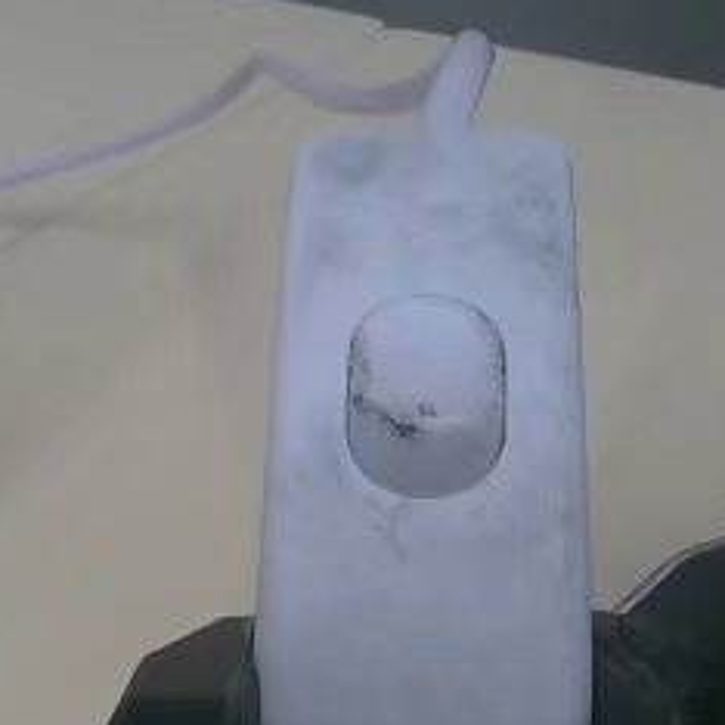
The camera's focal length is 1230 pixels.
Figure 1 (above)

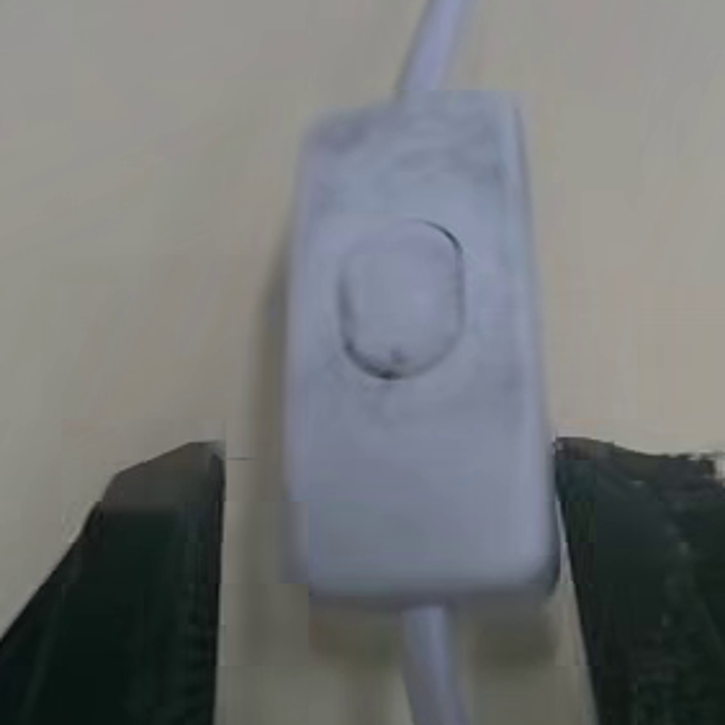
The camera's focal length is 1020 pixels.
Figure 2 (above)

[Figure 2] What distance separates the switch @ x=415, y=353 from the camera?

0.097 meters

